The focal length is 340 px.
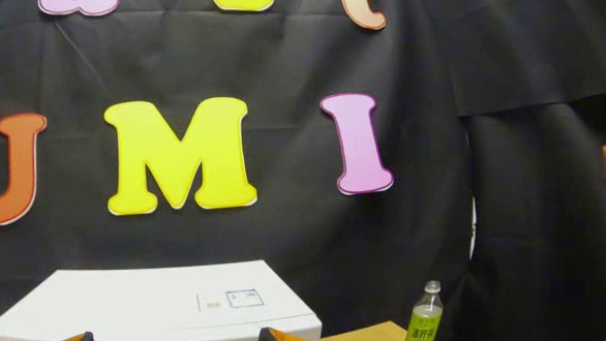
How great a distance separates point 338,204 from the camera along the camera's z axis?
32.63 inches

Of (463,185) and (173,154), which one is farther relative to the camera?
(463,185)

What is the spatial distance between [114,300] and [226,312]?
0.508 ft

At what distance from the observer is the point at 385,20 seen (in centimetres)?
99.0

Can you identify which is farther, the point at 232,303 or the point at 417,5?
the point at 417,5

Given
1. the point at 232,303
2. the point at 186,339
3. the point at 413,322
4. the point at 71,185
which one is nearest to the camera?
the point at 186,339

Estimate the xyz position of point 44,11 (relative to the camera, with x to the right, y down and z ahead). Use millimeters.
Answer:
(-616, -514, 582)

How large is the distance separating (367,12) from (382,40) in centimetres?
12.2

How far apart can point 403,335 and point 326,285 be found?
24.8cm

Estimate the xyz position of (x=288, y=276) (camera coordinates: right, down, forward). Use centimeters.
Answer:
(-2.5, 28.5, 76.1)

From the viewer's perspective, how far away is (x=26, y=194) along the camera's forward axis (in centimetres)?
53.6

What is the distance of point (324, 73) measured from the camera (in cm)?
89.3

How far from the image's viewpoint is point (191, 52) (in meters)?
0.76

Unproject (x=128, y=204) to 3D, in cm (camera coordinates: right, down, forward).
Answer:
(-38.4, 8.4, 65.7)

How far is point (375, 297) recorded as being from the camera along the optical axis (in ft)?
2.73

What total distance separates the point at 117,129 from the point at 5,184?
308 millimetres

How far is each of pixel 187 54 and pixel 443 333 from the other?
43.67 inches

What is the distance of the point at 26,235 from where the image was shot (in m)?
0.52

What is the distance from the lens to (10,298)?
1.548 feet

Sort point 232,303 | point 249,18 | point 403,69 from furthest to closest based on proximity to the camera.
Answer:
point 403,69 > point 249,18 > point 232,303

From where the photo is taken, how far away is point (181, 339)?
0.28m

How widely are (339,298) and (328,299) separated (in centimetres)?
3.3

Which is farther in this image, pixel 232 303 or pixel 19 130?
pixel 19 130
